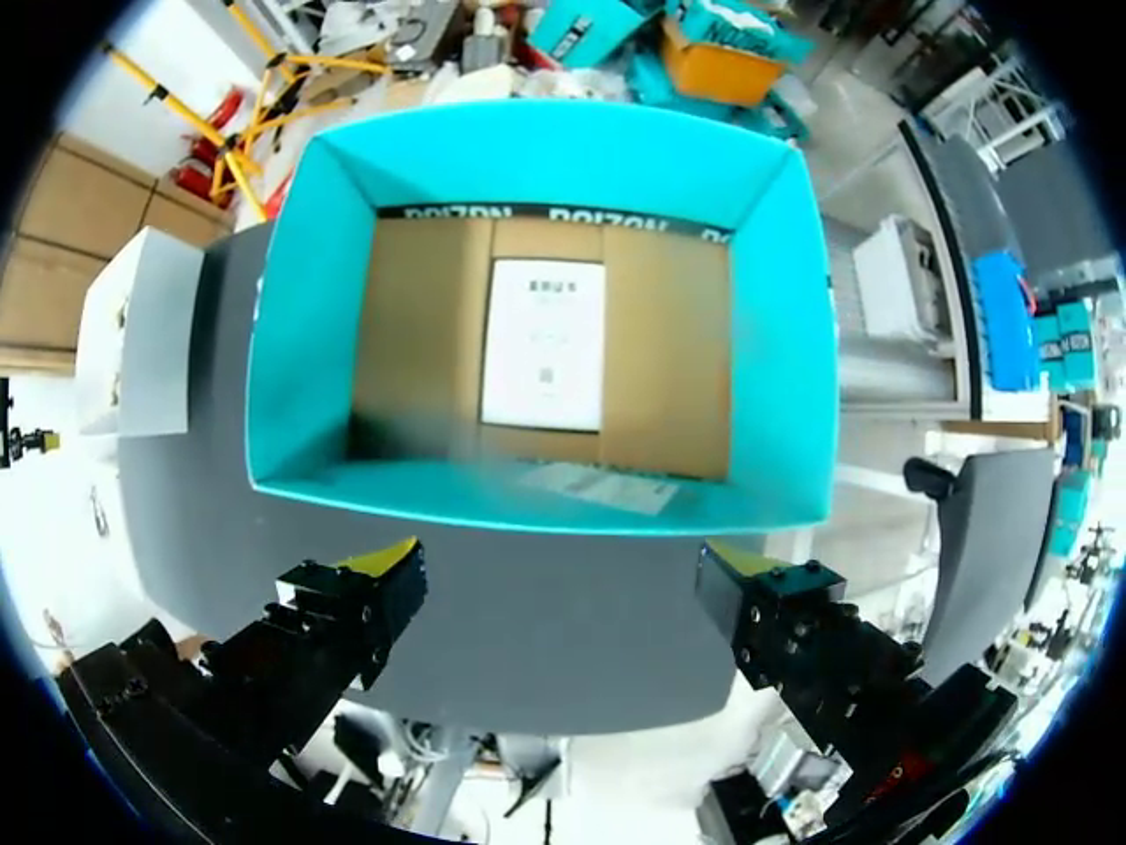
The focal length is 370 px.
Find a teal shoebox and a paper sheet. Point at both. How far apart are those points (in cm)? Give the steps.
Teal shoebox: at (528, 495), depth ≈ 24.3 cm
Paper sheet: at (542, 342), depth ≈ 34.5 cm
Difference in the image plane ≈ 12.2 cm
Depth difference = 34.5 − 24.3 = 10.2 cm
Straight-line distance = √(difference in the image plane² + depth difference²) = √(12.2² + 10.2²) = 15.9 cm
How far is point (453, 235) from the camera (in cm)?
34.1
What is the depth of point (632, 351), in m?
0.345
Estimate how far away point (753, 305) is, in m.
0.303
